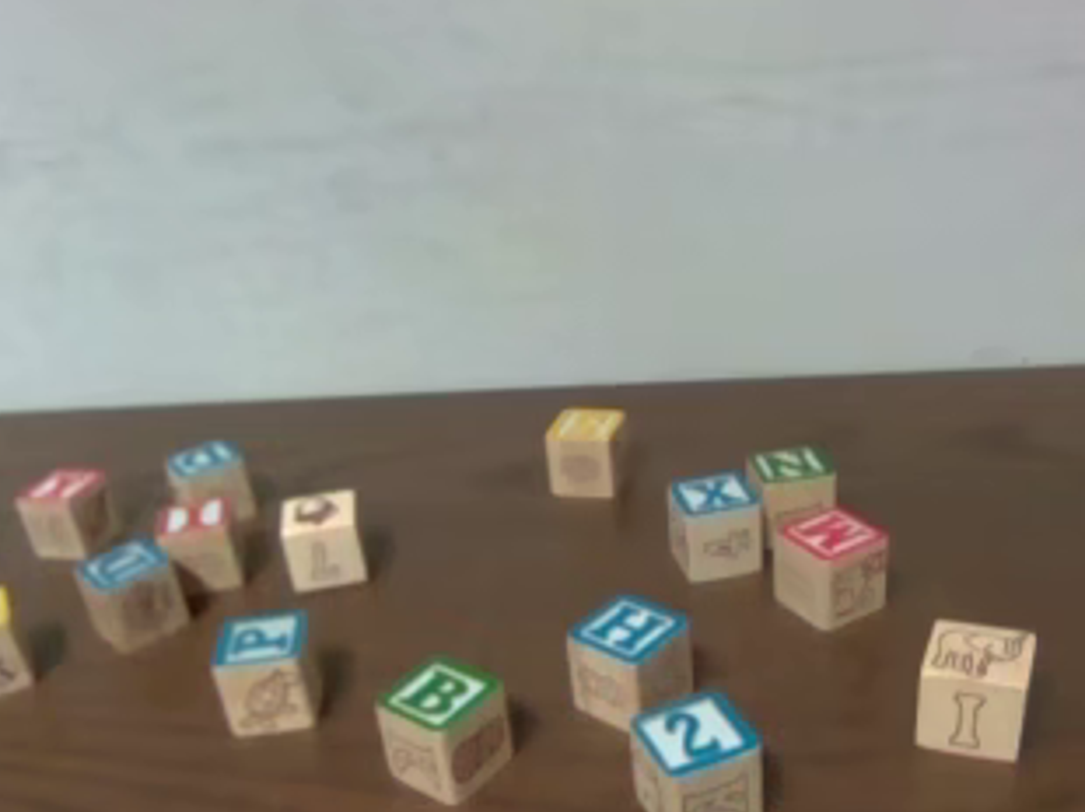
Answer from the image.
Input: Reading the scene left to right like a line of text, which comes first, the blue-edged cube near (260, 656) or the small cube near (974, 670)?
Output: the blue-edged cube
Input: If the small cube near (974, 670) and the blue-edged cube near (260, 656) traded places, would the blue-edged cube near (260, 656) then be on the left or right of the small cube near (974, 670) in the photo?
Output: right
